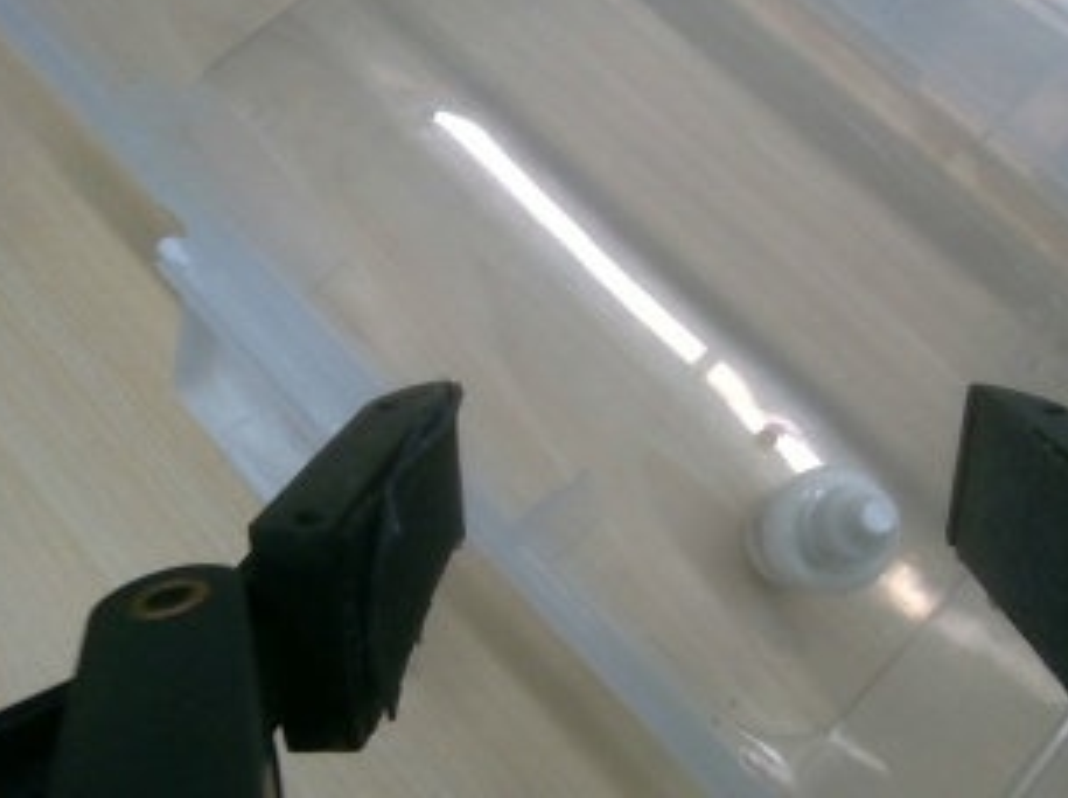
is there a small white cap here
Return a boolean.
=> True
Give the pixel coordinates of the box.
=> (628, 274)
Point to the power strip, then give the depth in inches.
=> This image doesn't seem to have a power strip in it.
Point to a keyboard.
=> I don't see any keyboard in this image.
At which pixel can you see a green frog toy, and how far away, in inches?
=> I don't see a green frog toy.
